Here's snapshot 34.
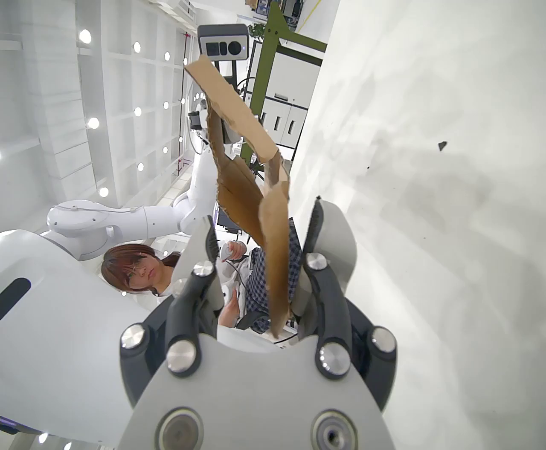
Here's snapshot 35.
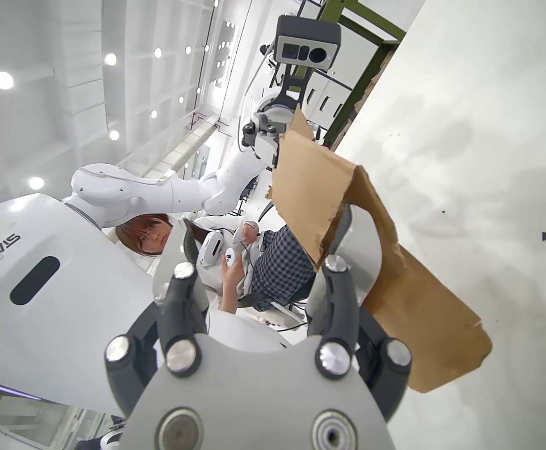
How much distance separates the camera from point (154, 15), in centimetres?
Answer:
383.9
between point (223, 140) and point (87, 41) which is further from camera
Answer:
point (223, 140)
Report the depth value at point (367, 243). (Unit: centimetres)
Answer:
8.9
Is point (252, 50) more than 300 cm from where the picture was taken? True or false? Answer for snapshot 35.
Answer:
true
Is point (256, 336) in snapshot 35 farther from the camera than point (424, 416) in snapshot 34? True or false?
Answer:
true
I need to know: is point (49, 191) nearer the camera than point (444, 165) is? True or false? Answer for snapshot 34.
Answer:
false
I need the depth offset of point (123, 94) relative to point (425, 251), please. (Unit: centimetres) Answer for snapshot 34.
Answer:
418.6
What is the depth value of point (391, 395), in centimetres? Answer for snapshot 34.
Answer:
15.8
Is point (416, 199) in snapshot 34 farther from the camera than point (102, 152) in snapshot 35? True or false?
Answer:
false
